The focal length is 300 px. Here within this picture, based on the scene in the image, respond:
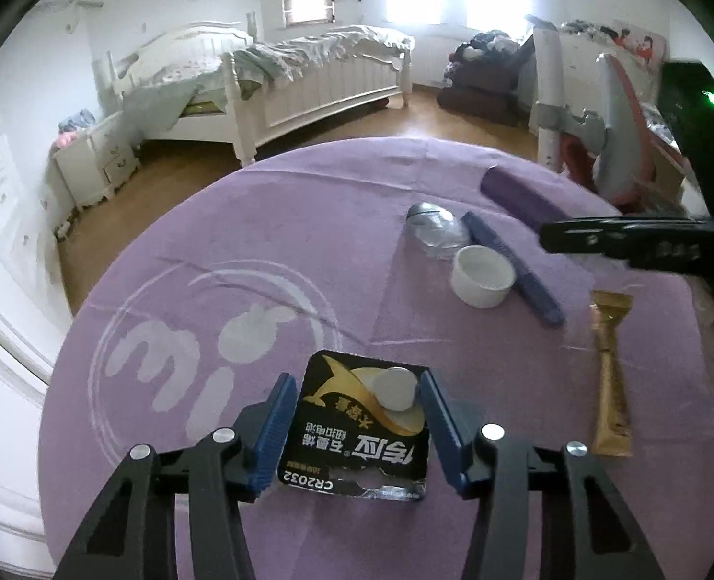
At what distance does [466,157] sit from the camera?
0.28 metres

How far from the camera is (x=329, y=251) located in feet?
0.61

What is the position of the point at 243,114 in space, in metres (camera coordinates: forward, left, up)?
(1.203, 0.562, 0.881)

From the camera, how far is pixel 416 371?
0.396 ft

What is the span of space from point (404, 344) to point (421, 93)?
356.3 cm

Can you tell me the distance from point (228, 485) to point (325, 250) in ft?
0.49

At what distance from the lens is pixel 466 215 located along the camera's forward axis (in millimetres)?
202

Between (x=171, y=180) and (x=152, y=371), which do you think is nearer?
(x=152, y=371)

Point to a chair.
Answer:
(619,125)

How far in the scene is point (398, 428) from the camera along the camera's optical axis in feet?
0.35

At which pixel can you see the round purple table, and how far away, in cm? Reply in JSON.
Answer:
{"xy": [279, 235], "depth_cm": 19.8}

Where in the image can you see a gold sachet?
(611, 374)

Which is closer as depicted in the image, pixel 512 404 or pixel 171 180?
pixel 512 404

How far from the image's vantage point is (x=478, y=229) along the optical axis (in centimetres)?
19.0

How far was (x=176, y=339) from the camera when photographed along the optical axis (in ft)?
0.47

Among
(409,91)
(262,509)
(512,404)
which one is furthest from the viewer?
(409,91)

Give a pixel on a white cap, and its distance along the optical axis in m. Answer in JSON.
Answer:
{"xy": [483, 275], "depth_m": 0.168}

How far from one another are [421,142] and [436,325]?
0.772ft

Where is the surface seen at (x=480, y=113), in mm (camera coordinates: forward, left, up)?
(2188, -1118, 1638)

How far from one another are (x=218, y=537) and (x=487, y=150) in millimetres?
372

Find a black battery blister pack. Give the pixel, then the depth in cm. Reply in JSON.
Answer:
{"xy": [360, 426], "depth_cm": 10.6}

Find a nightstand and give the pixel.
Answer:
[96, 162]

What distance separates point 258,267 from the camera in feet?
0.59
